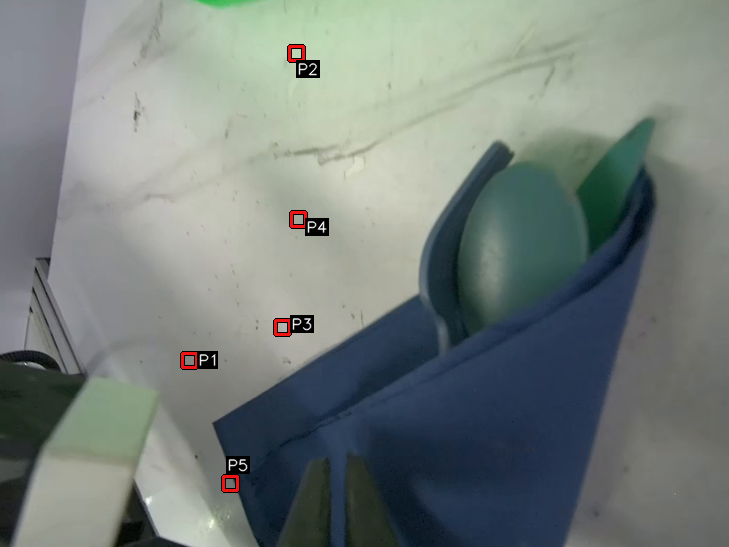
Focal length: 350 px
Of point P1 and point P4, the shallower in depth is point P4.
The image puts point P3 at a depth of 6 inches.
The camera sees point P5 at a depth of 7 inches.
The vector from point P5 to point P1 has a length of 3 inches.
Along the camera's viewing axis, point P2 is 6 inches out.
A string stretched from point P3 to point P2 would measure 5 inches.
